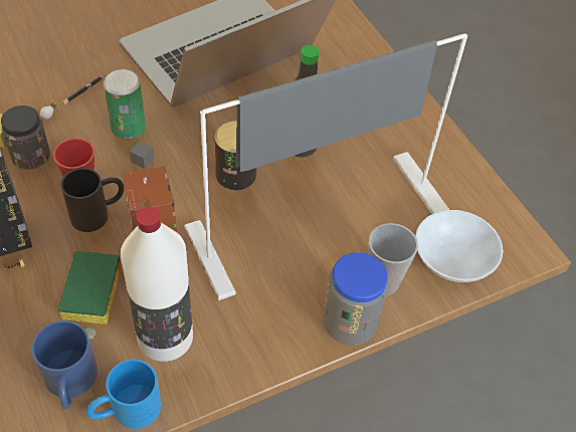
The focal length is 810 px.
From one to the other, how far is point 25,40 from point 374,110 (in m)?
0.835

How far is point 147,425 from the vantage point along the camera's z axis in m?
1.177

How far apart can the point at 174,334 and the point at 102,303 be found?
0.151 metres

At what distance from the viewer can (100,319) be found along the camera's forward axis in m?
1.265

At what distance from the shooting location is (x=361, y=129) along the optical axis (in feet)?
4.103

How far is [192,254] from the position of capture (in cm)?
136.7

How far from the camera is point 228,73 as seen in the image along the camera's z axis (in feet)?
5.176

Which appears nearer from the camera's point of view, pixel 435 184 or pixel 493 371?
pixel 435 184

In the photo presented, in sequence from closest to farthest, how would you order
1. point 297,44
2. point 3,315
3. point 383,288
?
1. point 383,288
2. point 3,315
3. point 297,44

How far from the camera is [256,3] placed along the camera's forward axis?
1.763 metres

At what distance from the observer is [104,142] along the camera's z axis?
4.959 ft

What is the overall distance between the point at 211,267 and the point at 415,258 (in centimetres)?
34.7

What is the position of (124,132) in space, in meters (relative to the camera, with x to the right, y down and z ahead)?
(-0.305, -0.156, 1.498)

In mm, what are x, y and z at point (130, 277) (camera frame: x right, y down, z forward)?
(-211, 83, 1076)

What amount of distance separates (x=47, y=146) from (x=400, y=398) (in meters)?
1.247

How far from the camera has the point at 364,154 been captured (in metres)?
1.526

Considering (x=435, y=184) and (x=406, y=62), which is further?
(x=435, y=184)

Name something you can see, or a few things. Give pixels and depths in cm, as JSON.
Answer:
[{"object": "can", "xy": [125, 103], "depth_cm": 144.2}, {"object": "mug", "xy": [62, 354], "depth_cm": 123.6}]
